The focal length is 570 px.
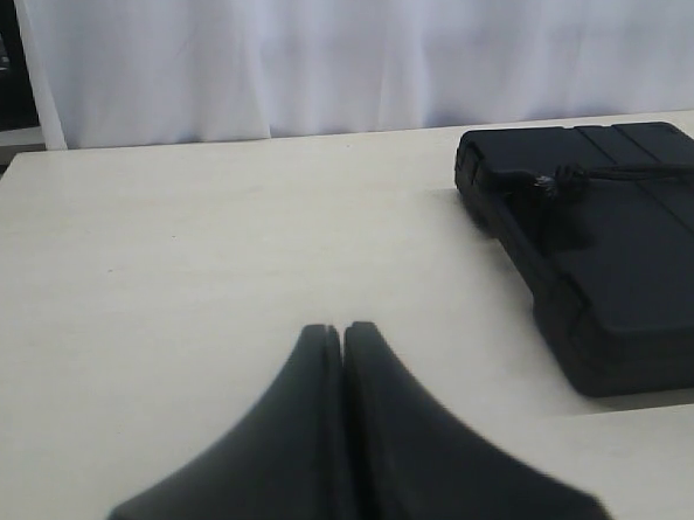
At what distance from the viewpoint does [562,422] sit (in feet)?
1.14

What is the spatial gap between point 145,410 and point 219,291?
0.379 ft

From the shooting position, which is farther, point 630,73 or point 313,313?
point 630,73

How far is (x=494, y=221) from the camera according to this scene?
0.47 meters

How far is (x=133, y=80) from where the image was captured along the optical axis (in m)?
0.61

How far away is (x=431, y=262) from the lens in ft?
1.56

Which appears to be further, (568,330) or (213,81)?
(213,81)

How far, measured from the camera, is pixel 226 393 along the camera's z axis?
36.0cm

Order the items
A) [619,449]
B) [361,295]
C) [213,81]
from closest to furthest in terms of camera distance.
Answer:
[619,449] < [361,295] < [213,81]

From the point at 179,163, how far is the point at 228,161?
52mm

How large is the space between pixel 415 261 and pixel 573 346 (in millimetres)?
153

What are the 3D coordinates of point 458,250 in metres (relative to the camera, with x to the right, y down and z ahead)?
(0.095, -0.008, 0.490)

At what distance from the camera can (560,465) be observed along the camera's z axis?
32.4 cm

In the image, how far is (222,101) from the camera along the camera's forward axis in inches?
25.07

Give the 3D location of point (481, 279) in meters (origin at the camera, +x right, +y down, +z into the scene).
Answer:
(0.107, 0.016, 0.457)

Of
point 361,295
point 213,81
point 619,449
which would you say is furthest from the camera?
point 213,81

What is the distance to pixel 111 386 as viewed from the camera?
14.27 inches

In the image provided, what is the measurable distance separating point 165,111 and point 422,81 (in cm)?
29.9

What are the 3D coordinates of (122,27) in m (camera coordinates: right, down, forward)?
(-0.228, -0.236, 0.576)

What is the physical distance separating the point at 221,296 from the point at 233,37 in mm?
310

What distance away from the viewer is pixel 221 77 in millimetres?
622

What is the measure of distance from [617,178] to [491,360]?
0.20 metres

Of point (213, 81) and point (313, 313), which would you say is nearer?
point (313, 313)
